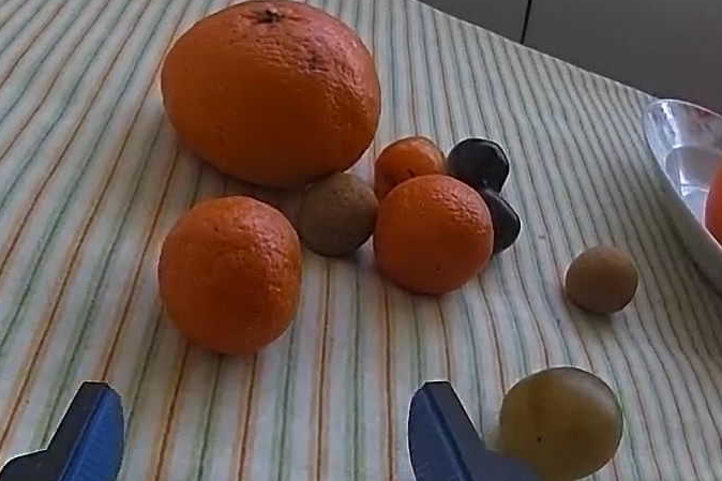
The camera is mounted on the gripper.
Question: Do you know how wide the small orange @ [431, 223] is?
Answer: 3.7 centimeters, roughly.

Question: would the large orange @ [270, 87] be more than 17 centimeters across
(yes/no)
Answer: No.

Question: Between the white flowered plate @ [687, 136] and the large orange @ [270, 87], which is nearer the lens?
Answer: Pretty sure it's the large orange.

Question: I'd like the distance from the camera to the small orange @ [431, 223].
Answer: 19.1 centimeters.

